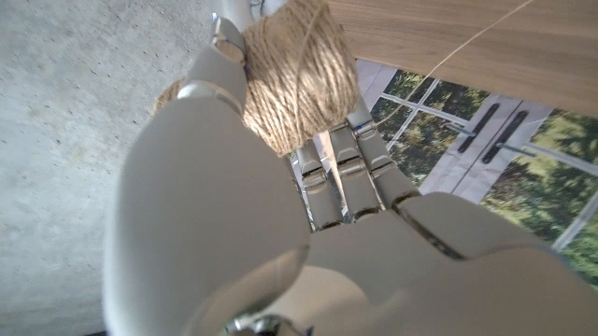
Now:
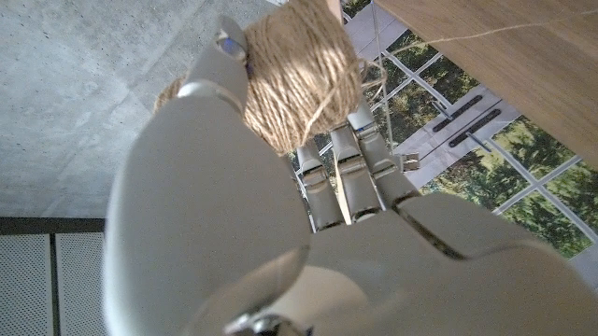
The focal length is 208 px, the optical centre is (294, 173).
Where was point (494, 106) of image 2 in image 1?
[517, 109]
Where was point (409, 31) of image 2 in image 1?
[400, 70]
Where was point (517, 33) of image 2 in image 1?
[506, 42]
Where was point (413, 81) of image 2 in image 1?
[420, 111]
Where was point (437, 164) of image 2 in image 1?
[478, 186]
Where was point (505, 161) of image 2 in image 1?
[558, 162]
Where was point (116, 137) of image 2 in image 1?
hidden
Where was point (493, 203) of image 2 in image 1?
[569, 214]
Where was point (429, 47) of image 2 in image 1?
[424, 77]
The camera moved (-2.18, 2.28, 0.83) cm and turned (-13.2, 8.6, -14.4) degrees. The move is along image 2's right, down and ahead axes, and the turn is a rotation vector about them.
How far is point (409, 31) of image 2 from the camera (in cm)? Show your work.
In image 1: (400, 70)
Lens distortion: small, but non-square pixels can throw off triangulation
Depth by eye ≈ 57.7 cm
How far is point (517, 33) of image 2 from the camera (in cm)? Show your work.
In image 1: (506, 42)
Lens distortion: small, but non-square pixels can throw off triangulation
Depth by eye ≈ 35.7 cm
